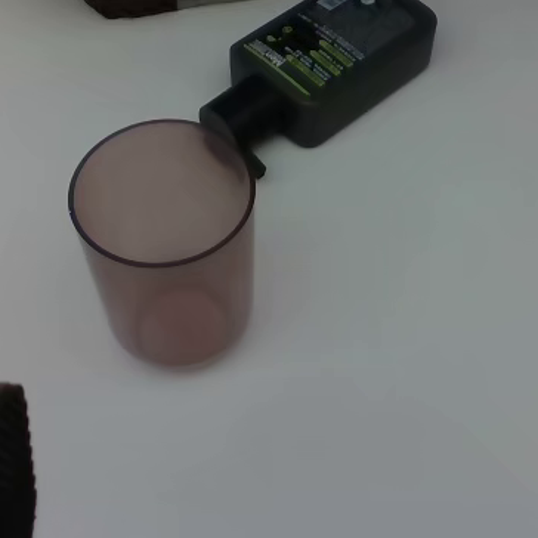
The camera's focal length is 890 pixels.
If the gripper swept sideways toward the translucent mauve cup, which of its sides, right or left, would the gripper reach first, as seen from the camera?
right
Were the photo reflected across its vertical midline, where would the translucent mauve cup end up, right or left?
right
